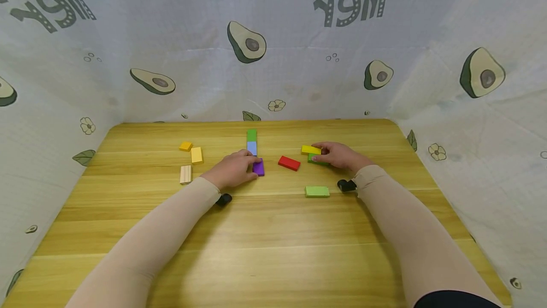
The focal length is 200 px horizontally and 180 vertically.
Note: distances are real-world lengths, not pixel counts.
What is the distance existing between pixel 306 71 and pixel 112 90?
1.776 ft

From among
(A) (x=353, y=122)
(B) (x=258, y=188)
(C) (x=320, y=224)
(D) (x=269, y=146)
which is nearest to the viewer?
(C) (x=320, y=224)

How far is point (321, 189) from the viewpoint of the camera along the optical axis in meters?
0.529

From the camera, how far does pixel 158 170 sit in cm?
56.6

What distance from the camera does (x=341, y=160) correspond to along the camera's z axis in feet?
1.678

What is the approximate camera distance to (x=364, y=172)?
1.489 feet

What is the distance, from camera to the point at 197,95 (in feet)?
1.950

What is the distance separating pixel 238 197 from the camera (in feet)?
1.731

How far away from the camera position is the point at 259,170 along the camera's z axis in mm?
567

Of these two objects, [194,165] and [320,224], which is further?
[194,165]

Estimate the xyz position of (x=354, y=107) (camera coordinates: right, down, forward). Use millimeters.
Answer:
(302, -173, 671)

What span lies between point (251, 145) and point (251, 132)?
0.059m

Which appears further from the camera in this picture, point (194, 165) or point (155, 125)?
point (155, 125)

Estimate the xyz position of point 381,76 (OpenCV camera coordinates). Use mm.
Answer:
(330, -244, 566)

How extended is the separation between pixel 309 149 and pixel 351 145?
0.504ft

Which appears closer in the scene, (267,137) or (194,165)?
(194,165)

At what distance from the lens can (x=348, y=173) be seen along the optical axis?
22.44 inches

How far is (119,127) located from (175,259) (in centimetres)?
50.7

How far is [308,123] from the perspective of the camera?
2.288 feet

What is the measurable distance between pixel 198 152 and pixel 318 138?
38.6 cm

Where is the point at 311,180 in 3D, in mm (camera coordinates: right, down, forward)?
(128, 84, 558)

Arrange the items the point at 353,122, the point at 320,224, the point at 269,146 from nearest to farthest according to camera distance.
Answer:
1. the point at 320,224
2. the point at 269,146
3. the point at 353,122

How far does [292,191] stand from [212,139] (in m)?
0.314
